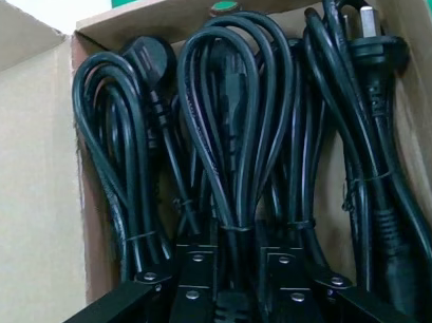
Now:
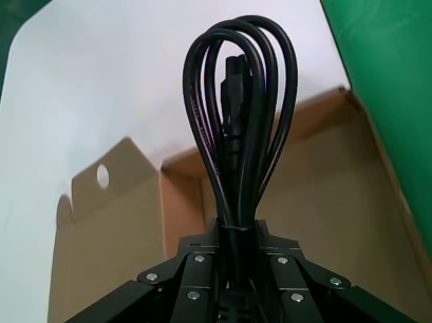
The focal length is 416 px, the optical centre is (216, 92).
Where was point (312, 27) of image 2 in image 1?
out of view
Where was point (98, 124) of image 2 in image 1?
out of view
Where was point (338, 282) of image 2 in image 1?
on the gripper
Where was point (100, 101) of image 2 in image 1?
out of view
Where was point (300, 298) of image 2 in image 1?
on the gripper
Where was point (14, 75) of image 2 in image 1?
out of view
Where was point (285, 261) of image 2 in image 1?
on the gripper
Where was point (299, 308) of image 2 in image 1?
on the gripper
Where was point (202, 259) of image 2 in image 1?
on the gripper
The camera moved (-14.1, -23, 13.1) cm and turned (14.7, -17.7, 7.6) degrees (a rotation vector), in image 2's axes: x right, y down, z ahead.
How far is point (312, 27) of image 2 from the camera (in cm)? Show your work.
In image 1: out of view, so can't triangulate
Depth ≈ 38.7 cm
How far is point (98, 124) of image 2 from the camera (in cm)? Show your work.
In image 1: out of view, so can't triangulate
Depth ≈ 50.7 cm
